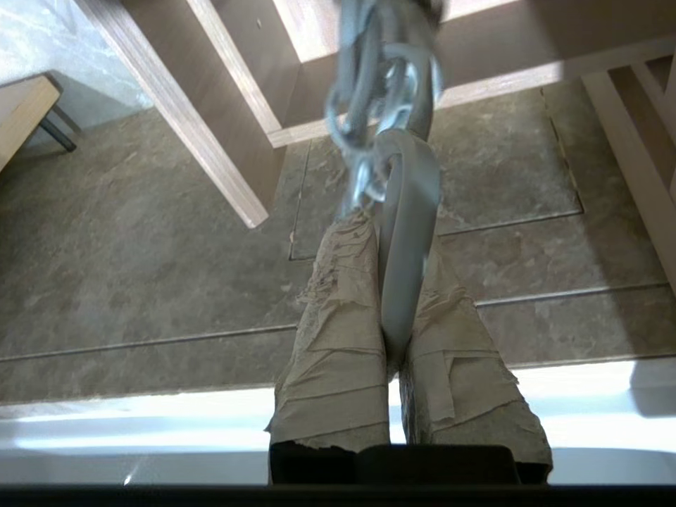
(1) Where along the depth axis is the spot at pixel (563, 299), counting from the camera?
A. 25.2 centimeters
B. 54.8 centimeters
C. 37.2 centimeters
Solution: C.
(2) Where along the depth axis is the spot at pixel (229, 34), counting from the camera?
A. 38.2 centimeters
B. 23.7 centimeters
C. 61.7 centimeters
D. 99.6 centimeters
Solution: A.
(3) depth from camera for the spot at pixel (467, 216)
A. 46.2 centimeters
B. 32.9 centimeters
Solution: A.
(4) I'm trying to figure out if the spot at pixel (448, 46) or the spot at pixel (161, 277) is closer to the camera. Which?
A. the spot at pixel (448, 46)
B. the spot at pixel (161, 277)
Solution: A.
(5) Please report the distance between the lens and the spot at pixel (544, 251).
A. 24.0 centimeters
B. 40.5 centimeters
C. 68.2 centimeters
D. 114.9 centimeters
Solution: B.
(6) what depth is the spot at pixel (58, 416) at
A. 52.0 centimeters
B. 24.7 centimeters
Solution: A.
